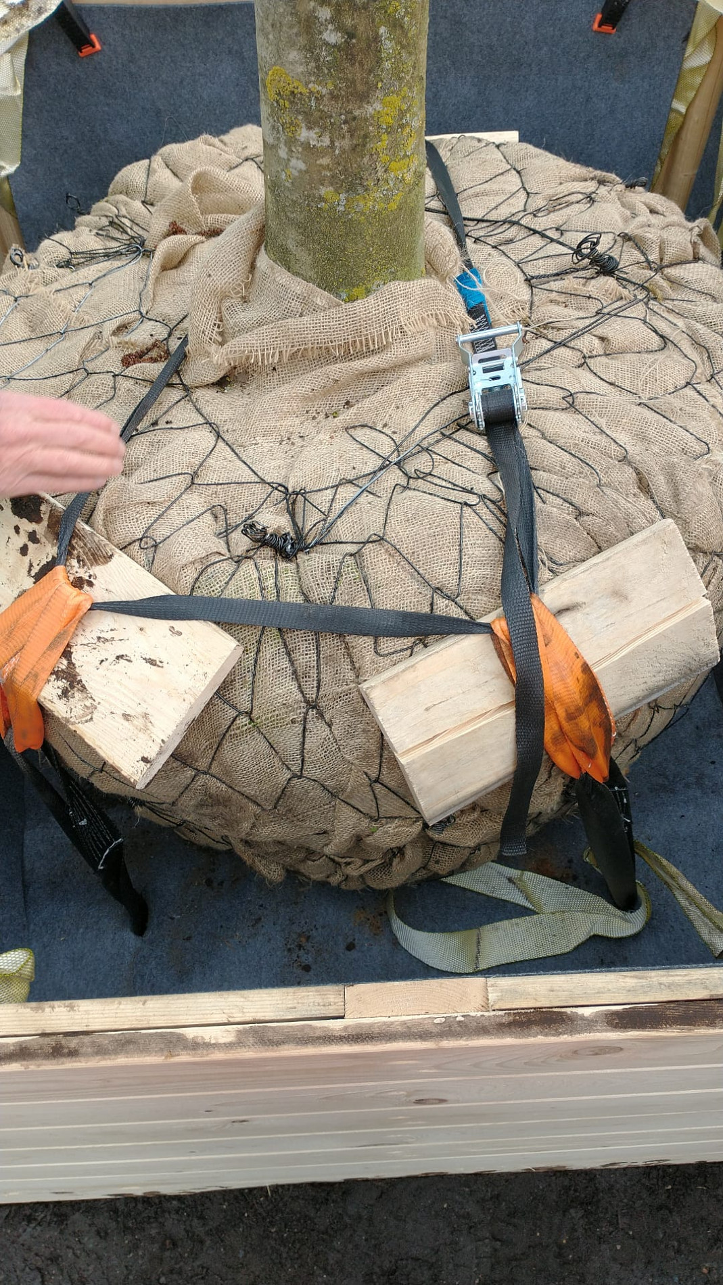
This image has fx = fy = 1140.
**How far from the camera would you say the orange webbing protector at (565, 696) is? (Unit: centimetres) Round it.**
That's 128 centimeters.

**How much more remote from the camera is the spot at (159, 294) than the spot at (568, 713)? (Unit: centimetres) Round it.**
Roughly 33 centimeters farther from the camera.

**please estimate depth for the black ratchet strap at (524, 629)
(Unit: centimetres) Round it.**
I'd say 126 centimeters.

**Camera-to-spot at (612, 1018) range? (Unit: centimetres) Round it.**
The depth is 118 centimeters.

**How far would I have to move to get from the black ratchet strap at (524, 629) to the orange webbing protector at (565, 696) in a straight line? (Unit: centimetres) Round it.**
Roughly 9 centimeters.

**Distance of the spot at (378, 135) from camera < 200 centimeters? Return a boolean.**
True

